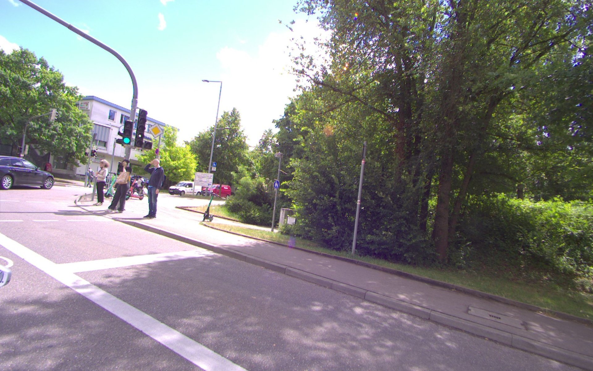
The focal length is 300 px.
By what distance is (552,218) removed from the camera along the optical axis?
11179 mm

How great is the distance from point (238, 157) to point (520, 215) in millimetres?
22493

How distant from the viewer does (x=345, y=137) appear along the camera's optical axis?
13.8 metres

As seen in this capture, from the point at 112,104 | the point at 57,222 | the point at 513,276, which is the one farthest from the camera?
the point at 112,104

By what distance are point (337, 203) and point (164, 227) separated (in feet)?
16.2

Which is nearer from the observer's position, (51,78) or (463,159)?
(463,159)

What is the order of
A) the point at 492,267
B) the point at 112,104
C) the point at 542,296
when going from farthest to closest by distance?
the point at 112,104 → the point at 492,267 → the point at 542,296

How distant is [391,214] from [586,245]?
7064 mm

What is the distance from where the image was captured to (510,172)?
32.4ft

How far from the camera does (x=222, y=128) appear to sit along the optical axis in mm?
27636

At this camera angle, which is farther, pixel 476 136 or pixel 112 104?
pixel 112 104

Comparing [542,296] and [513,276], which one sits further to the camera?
[513,276]

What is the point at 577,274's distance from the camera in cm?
904

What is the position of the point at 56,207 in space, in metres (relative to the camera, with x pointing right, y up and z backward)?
(-8.03, -0.44, -10.15)

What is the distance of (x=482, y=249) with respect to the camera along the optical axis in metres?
10.7

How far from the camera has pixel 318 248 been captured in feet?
30.0

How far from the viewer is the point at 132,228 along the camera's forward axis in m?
8.24

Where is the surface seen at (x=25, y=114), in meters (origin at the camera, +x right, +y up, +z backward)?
(-28.16, 7.85, -31.46)

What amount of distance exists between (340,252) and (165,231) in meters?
4.59

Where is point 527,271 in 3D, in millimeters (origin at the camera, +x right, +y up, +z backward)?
(7056, -2299, -9366)

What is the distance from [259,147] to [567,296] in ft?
106

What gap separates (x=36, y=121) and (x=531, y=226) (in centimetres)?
3852

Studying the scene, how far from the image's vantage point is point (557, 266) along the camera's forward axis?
367 inches
